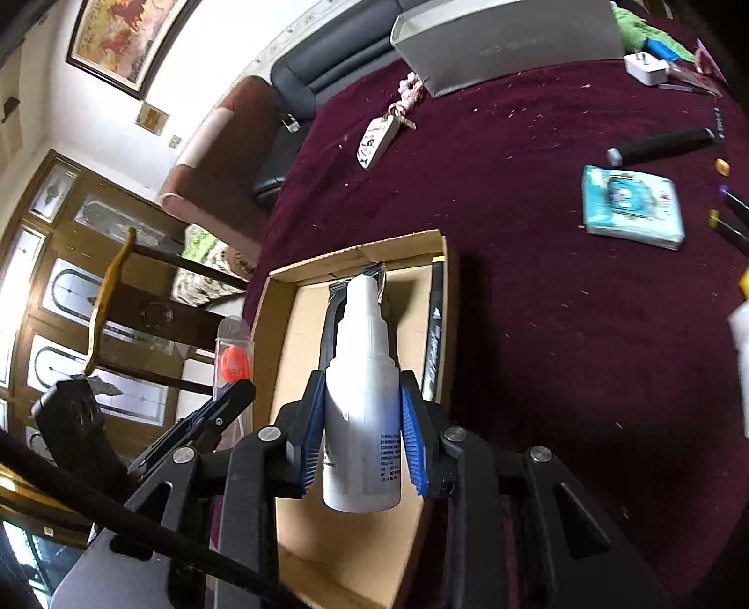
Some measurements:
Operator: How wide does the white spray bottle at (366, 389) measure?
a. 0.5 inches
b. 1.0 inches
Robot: b
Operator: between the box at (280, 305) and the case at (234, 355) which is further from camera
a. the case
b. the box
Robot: b
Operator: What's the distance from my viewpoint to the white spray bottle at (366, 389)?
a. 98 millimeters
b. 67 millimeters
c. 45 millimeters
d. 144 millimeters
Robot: a
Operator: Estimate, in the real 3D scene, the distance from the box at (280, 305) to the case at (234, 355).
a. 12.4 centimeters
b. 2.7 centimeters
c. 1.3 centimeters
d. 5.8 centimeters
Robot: a
